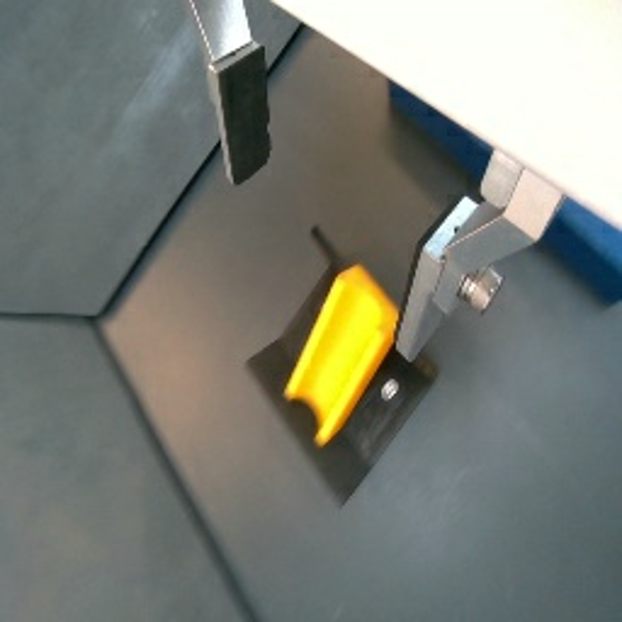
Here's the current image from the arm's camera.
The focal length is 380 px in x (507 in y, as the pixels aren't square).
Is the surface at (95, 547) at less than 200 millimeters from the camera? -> no
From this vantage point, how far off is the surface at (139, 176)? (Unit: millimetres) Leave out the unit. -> 395
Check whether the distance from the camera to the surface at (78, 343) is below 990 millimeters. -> yes
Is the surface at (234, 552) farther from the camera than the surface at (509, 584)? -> yes
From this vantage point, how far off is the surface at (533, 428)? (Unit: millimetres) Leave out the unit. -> 291
